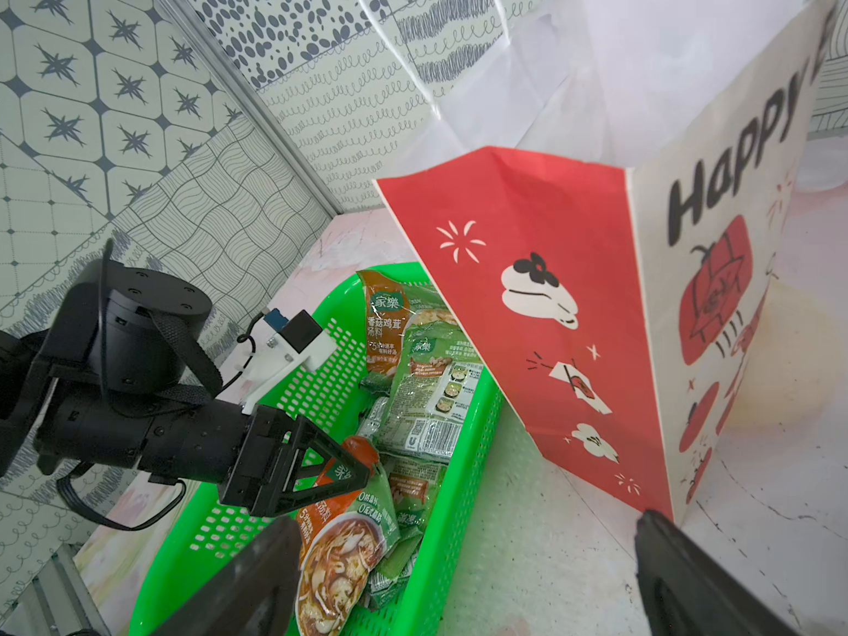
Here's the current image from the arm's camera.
**Placing a thin print of this photo face down on a lightbox and looking down through the paper, which side would the green basket at pixel (213, 530) appear on: left or right?**
right

**If air were blown at the green basket at pixel (213, 530) from the outside inward toward the photo's middle, which way would the green basket at pixel (213, 530) be pushed, left or right?**
right

